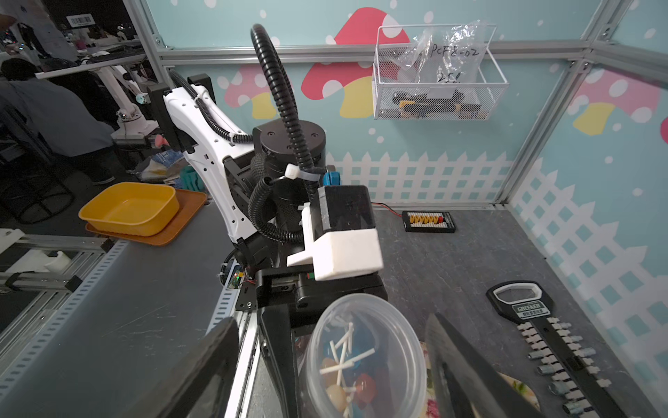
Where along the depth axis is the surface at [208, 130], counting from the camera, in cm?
34 centimeters
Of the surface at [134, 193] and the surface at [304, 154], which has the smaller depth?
The surface at [304, 154]
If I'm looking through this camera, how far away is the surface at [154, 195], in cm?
79 centimeters
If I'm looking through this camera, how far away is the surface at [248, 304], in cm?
54 centimeters
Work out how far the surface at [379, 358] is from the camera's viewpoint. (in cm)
12 centimeters
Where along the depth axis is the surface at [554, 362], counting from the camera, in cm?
45 centimeters
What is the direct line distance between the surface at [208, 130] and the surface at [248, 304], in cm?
38 centimeters
